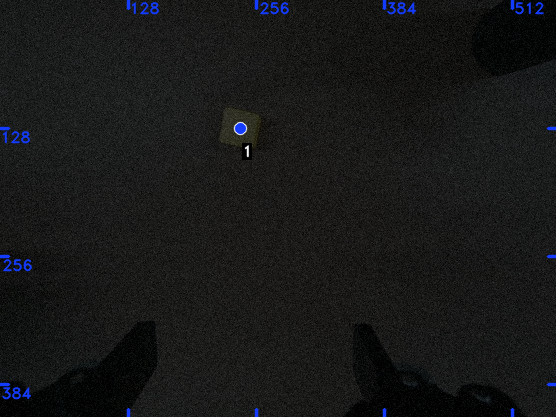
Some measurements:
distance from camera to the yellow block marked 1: 48cm.
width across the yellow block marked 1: 6cm.
